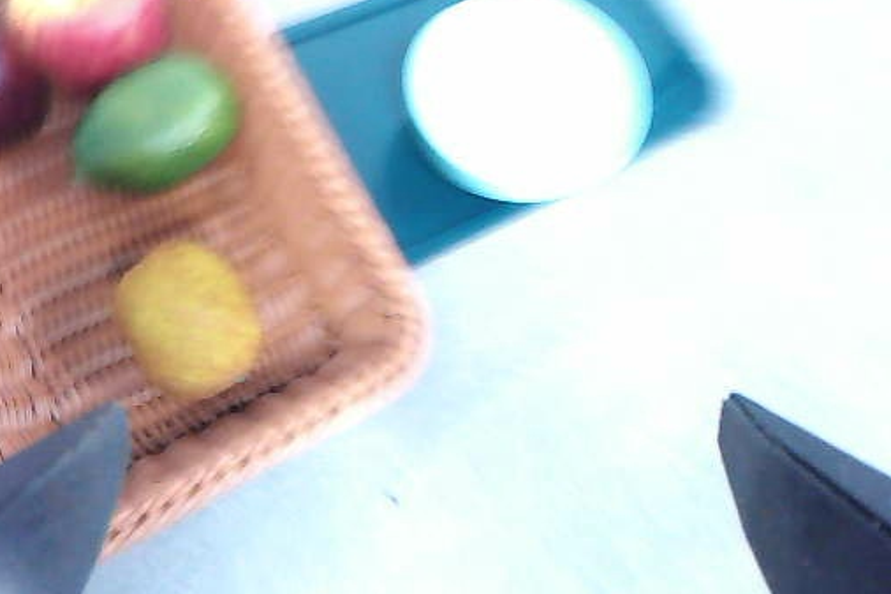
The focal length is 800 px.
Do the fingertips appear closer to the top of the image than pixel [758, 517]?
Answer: yes
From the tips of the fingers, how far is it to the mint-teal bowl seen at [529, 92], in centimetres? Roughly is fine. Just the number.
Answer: 35
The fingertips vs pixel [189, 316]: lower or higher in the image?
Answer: lower
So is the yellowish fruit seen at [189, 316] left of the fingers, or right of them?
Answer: left
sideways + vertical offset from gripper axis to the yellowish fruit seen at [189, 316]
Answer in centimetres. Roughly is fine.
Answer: left: 10 / down: 9
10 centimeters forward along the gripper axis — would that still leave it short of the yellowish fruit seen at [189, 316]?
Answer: yes
